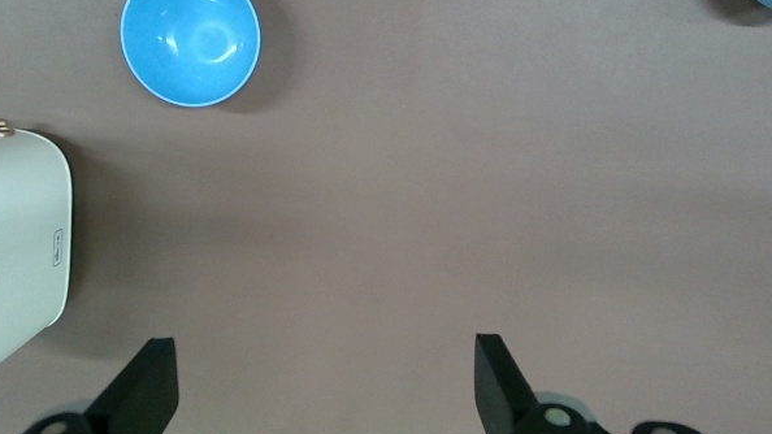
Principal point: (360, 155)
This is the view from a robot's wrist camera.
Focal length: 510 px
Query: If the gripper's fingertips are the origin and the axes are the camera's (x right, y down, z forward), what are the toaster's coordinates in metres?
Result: (-0.317, -0.043, 0.296)
